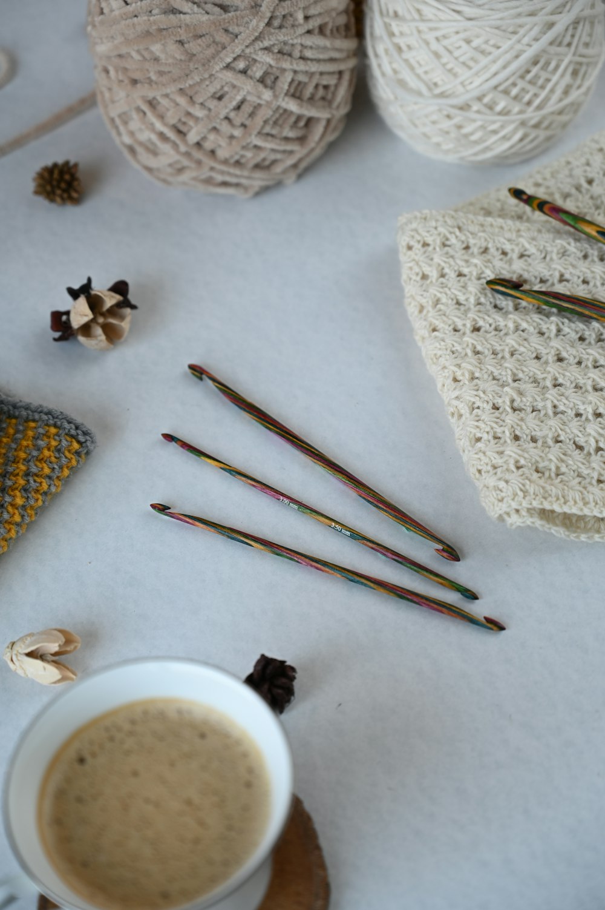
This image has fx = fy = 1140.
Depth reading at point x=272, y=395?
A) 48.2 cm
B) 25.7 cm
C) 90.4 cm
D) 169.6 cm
A
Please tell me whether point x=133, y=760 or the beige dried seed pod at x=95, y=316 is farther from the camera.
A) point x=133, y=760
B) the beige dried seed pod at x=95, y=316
B
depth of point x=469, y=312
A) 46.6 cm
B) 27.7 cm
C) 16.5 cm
A
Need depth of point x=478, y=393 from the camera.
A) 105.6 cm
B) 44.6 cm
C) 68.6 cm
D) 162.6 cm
B
